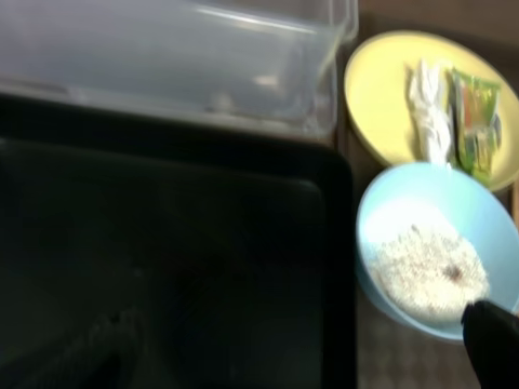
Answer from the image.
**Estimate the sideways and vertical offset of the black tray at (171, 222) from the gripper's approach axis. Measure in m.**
left: 0.091 metres / down: 0.052 metres

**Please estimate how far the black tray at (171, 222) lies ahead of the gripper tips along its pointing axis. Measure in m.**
about 0.141 metres

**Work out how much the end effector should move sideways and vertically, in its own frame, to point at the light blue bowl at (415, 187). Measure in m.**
right: 0.088 metres / down: 0.042 metres

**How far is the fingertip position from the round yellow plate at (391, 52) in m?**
about 0.327 metres

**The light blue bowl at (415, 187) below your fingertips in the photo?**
no

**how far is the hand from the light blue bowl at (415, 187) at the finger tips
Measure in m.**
about 0.201 metres

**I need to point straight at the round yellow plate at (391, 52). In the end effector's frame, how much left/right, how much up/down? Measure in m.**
right: 0.091 metres / up: 0.047 metres

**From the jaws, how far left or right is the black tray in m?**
left: 0.091 metres

